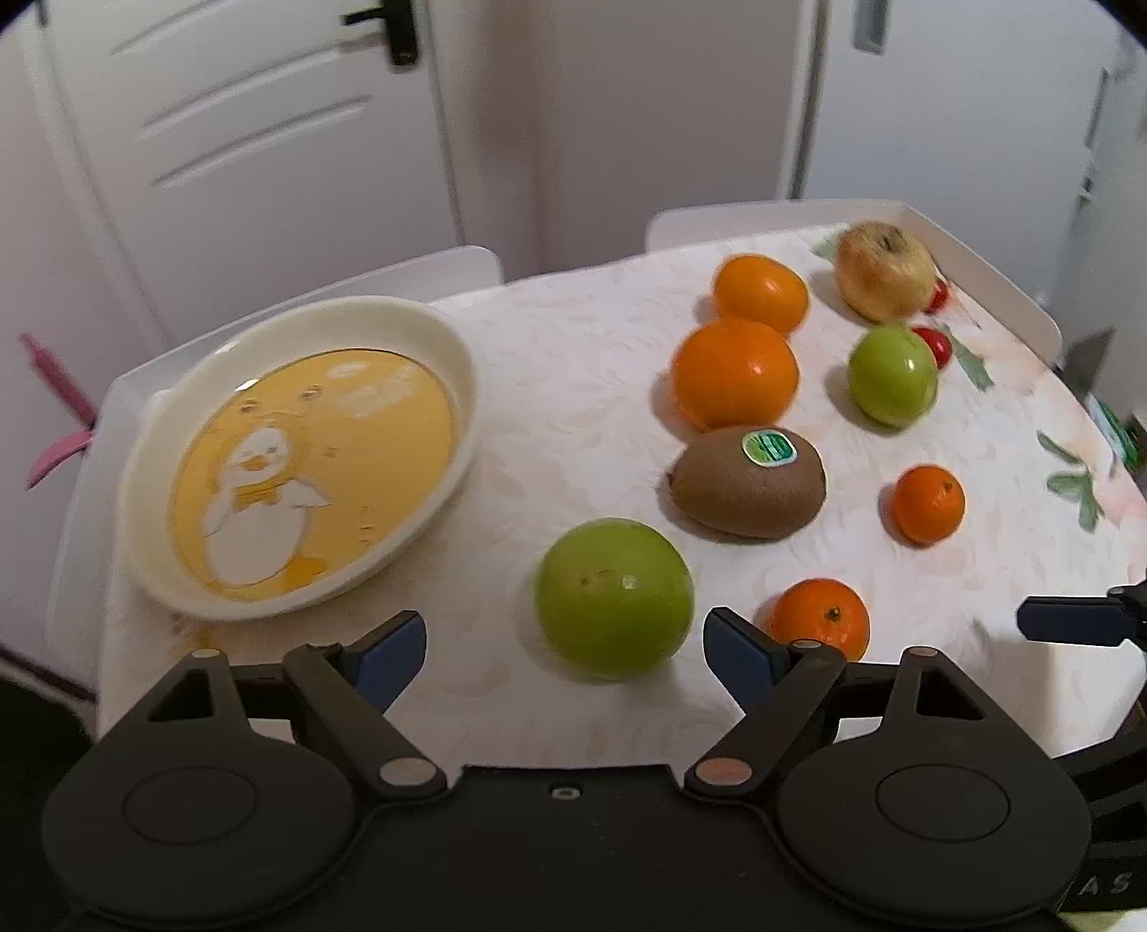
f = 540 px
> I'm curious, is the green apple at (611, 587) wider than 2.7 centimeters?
Yes
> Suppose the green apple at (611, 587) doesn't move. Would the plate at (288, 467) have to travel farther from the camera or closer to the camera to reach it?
Closer
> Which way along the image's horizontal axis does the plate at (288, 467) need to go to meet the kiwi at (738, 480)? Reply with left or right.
Right
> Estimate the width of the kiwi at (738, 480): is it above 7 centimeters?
No
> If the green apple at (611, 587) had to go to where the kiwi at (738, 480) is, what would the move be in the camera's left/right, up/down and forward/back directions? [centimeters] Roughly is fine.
5 centimeters to the right, 3 centimeters up and 4 centimeters forward
